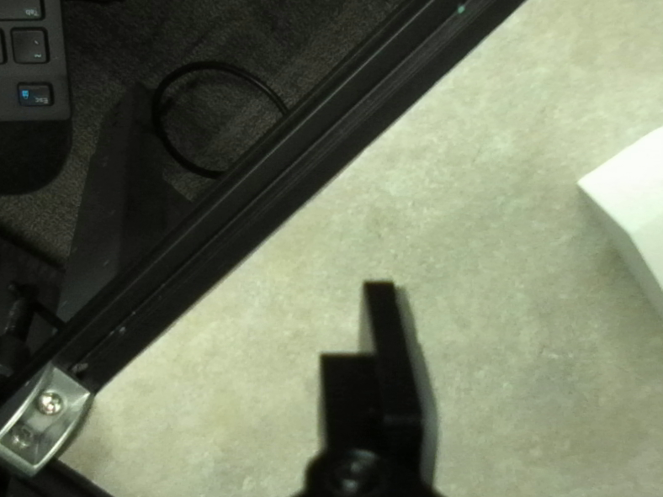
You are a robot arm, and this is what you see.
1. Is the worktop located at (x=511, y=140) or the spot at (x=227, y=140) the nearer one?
The worktop located at (x=511, y=140) is closer.
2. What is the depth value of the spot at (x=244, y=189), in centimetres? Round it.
Estimated at 29 centimetres.
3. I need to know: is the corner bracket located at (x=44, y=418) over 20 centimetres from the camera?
yes
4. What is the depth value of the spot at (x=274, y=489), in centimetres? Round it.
About 33 centimetres.
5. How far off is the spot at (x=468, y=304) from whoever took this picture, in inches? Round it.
Looks like 12 inches.
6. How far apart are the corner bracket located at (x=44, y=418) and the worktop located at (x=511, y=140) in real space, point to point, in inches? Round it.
Best guess: 7 inches.
